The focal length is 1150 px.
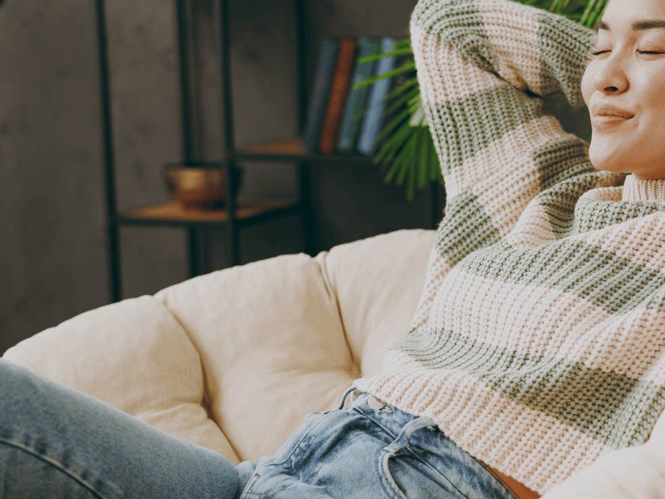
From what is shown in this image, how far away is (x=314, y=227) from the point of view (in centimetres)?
284

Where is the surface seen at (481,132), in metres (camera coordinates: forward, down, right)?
(1.47, -0.15, 0.19)

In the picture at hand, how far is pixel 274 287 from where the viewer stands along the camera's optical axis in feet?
5.52

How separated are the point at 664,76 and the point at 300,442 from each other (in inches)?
21.5

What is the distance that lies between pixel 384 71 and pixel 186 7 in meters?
0.67

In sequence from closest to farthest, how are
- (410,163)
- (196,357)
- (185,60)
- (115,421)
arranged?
1. (115,421)
2. (196,357)
3. (410,163)
4. (185,60)

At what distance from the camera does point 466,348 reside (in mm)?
1255

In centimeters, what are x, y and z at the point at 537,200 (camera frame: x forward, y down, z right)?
(138, -6, 25)

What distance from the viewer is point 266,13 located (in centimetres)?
278

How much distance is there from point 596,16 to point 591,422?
670 mm

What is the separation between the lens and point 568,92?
1.48 metres

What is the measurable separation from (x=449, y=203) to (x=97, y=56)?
5.59 ft

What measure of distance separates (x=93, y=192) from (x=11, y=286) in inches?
15.4

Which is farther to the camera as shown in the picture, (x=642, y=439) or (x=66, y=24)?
(x=66, y=24)

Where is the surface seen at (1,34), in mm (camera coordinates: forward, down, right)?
(3062, -557, -855)

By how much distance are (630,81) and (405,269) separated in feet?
1.78

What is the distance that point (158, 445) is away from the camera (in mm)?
1135

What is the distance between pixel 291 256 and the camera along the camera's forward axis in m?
1.74

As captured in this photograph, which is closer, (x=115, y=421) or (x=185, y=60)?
(x=115, y=421)

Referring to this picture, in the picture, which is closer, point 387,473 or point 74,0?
point 387,473

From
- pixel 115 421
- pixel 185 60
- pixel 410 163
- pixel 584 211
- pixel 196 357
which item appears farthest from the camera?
pixel 185 60

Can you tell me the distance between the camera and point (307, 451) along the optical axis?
47.2 inches

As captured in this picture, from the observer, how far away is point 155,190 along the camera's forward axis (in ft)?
9.93
